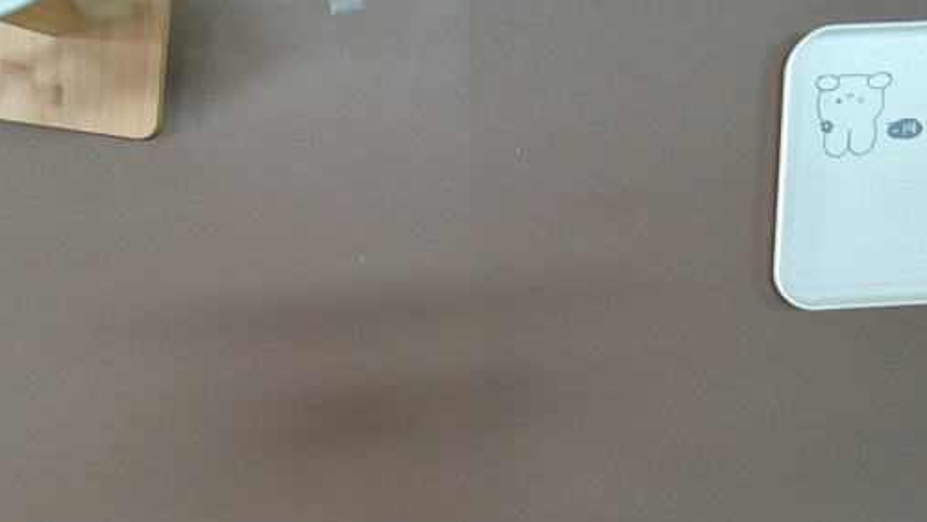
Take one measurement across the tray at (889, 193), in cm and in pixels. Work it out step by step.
Actual span ≈ 21.9 cm
Edge pixels: (888, 24), (888, 304)
Span in pixels = 304 - 24 = 280 px
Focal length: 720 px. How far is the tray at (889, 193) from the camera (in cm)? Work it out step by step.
Depth = focal length × actual span / span in pixels = 720 × 21.9 / 280 = 56.3 cm
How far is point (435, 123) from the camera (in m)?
0.546
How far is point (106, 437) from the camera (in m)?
0.589
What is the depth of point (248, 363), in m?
0.580
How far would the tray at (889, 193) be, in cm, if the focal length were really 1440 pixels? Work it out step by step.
Depth = focal length × actual span / span in pixels = 1440 × 21.9 / 280 = 112.6 cm
